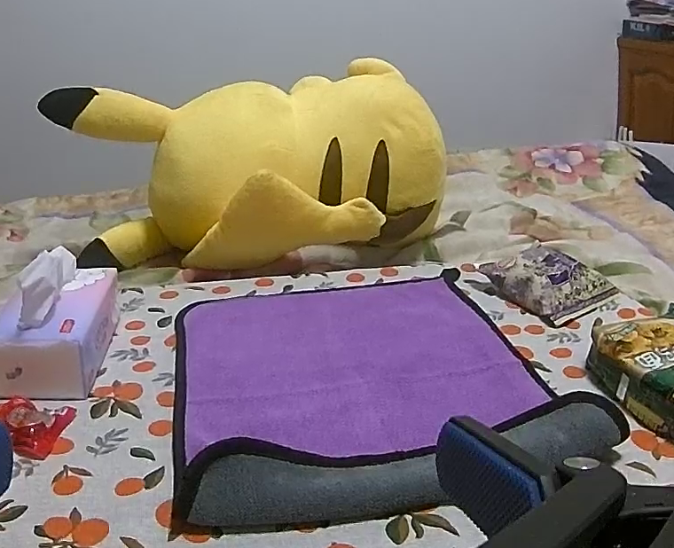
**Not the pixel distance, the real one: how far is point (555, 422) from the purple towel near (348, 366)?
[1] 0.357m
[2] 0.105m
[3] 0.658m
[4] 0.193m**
4

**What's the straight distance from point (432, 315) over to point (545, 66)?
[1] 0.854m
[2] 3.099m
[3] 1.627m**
3

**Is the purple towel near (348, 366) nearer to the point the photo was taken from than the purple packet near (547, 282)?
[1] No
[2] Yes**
2

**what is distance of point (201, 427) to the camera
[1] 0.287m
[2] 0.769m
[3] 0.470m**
3

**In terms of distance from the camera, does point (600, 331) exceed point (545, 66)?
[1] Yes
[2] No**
2

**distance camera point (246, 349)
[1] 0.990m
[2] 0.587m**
2

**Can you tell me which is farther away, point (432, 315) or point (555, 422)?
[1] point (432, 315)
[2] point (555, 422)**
1

